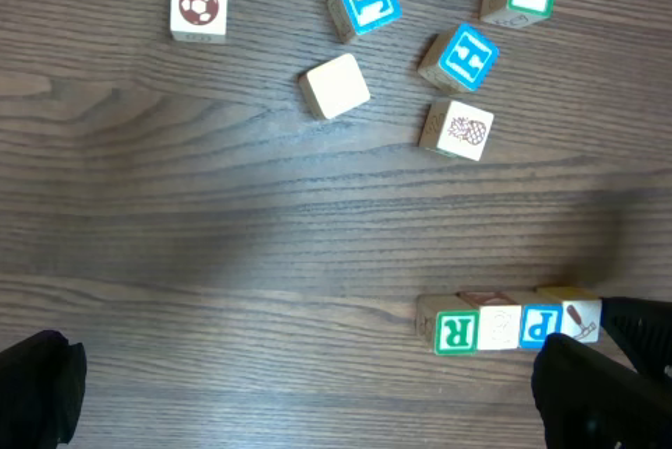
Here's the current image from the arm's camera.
**Compute the displacement from the fingertips to the patterned cube near [363, 3] in the end-effector frame. Measure in cm. No need to be exact. Don't use digits.**
Right four centimetres; up six centimetres; forward twenty-one centimetres

**how far is the hand from the plain pale cube near [333, 83] at the finger tips
Measure in cm. No need to be exact. Don't use digits.**
Twenty centimetres

